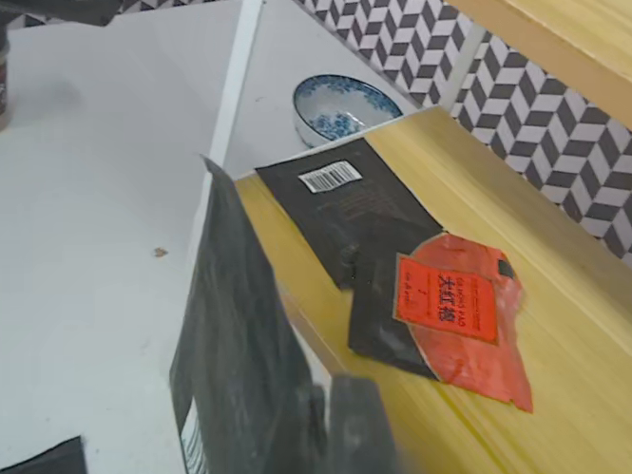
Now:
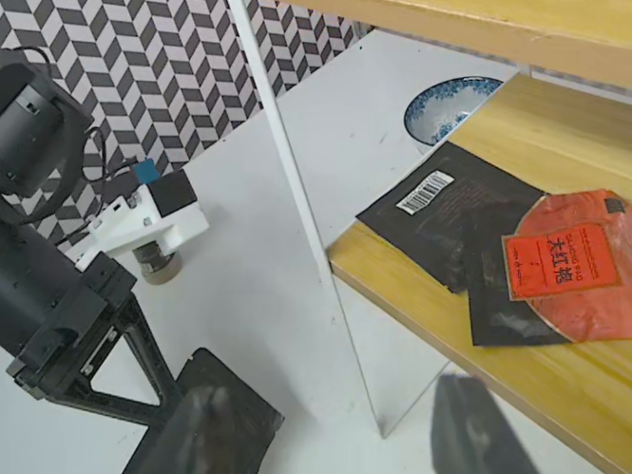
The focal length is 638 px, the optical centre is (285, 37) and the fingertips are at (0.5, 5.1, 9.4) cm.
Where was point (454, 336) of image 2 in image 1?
[328, 329]
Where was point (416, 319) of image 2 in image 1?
[294, 297]
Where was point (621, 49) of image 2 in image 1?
out of view
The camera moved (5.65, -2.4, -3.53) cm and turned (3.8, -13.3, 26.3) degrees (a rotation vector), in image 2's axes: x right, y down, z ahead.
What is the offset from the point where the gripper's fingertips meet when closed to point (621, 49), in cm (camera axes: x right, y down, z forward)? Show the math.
Match in image 1: out of view, so can't triangulate
Depth by eye: about 14.8 cm
Right of the camera = (x - centre x) * depth / focal length = (621 - 285) * 14.8 / 638 = 7.8 cm
Down from the camera = (y - centre y) * depth / focal length = (49 - 37) * 14.8 / 638 = 0.3 cm
From the fingertips = (right, down, depth) - fingertips = (7.8, 0.3, 14.8) - (0.5, 5.1, 9.4) = (7.3, -4.8, 5.4) cm
Is that point where the fingertips would close? no
